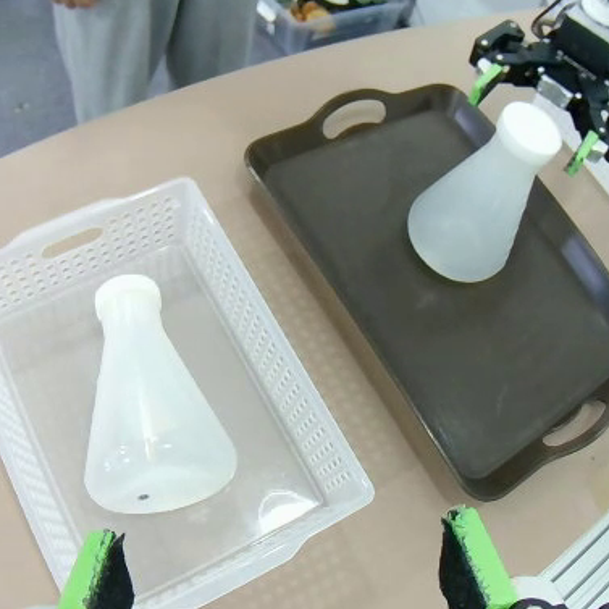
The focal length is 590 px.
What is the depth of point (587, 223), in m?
0.59
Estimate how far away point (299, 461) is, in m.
0.46
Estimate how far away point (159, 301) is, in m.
0.45
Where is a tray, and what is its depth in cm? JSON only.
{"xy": [26, 325], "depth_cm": 46.8}
